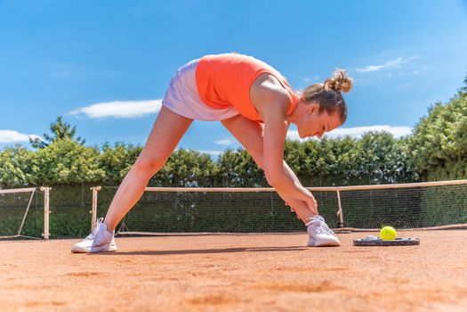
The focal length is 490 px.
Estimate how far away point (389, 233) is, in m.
4.230
